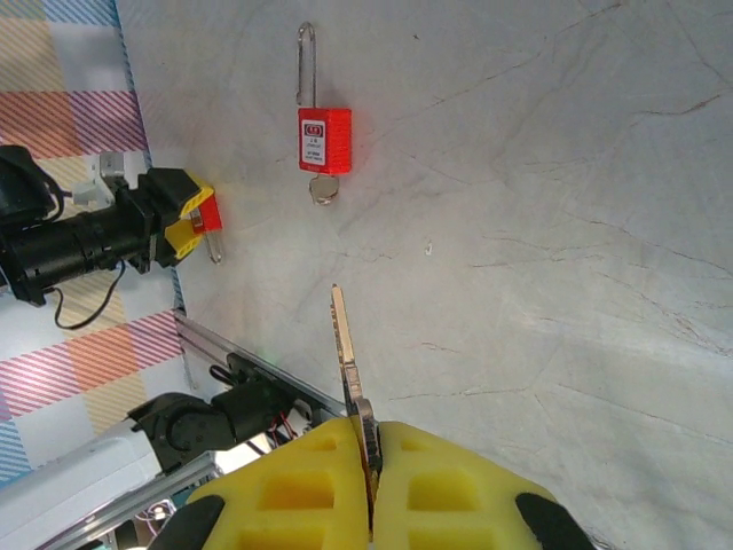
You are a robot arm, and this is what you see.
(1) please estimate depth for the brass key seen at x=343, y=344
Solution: The distance from the camera to the brass key seen at x=343, y=344 comes out to 9.5 cm.
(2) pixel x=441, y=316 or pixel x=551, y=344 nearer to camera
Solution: From the camera's viewpoint, the closer of pixel x=441, y=316 and pixel x=551, y=344 is pixel x=551, y=344.
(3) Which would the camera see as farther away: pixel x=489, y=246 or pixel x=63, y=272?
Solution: Depth comparison of pixel x=489, y=246 and pixel x=63, y=272: the farther is pixel x=63, y=272.
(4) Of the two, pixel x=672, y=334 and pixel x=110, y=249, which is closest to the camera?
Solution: Weighing pixel x=672, y=334 against pixel x=110, y=249 for camera distance, the nearer is pixel x=672, y=334.
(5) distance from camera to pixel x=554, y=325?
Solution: Pixel x=554, y=325 appears at a camera distance of 24.5 cm.
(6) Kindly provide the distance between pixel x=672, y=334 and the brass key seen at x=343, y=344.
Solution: The distance separating pixel x=672, y=334 and the brass key seen at x=343, y=344 is roughly 18.1 cm.
